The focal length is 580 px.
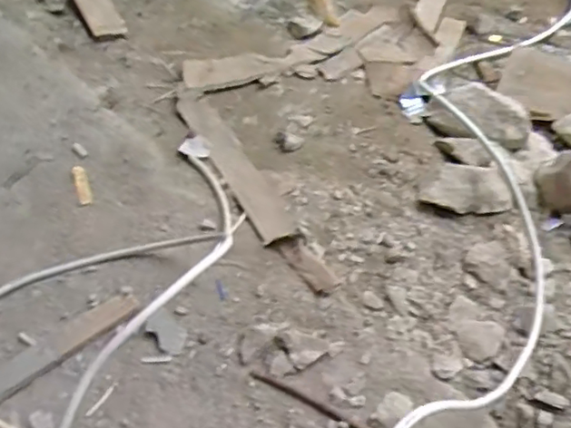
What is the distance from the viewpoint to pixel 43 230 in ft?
2.402

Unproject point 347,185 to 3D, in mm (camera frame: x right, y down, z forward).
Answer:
(83, -38, 787)

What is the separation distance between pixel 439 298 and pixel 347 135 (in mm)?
279

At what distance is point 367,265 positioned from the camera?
0.712m

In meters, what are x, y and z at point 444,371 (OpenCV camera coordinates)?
(0.177, 0.176, 0.649)

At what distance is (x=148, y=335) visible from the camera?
0.653 metres

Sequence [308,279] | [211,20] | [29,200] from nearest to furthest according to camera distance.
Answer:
[308,279] < [29,200] < [211,20]

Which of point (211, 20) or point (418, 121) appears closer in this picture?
point (418, 121)

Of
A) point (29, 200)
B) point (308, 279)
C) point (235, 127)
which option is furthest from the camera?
point (235, 127)

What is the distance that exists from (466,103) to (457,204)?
19.4 centimetres

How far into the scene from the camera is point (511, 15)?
1042 millimetres

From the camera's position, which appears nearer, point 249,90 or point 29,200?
point 29,200

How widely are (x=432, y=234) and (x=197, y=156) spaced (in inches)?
13.09

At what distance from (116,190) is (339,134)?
32.4 centimetres

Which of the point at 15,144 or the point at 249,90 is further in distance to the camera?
the point at 249,90

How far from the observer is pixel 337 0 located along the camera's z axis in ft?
3.509

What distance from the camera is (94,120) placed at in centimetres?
83.0

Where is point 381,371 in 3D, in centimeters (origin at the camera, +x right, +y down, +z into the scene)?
(10.6, 17.5, 64.1)

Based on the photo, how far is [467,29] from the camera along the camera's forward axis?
3.340 ft

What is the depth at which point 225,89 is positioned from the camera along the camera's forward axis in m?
0.879

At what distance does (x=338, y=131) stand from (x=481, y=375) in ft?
1.275

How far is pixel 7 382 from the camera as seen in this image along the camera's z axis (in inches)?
24.62

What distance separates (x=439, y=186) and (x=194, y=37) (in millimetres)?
477
